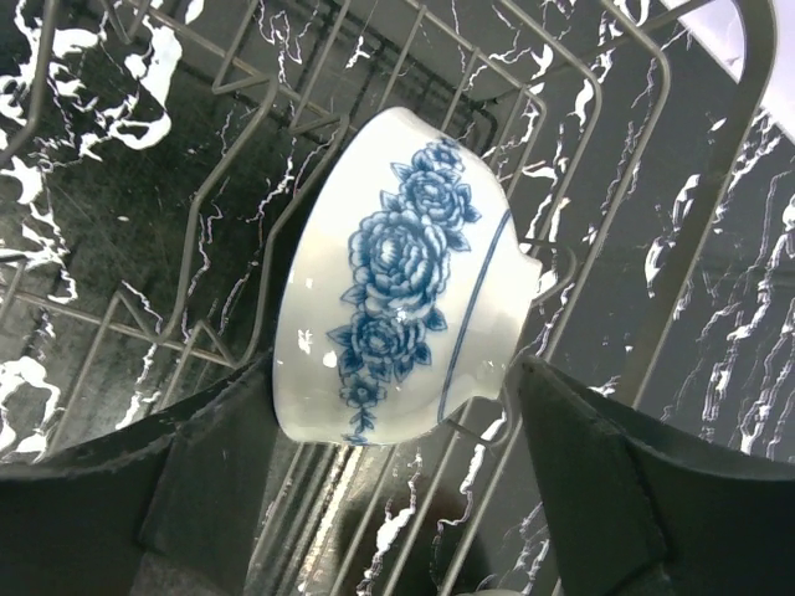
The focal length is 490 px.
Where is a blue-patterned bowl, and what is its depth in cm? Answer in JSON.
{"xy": [413, 284], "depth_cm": 12.3}
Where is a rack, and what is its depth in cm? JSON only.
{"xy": [304, 505], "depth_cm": 24.6}
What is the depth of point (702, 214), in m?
0.163
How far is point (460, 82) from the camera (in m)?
0.244
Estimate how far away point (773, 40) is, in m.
0.158
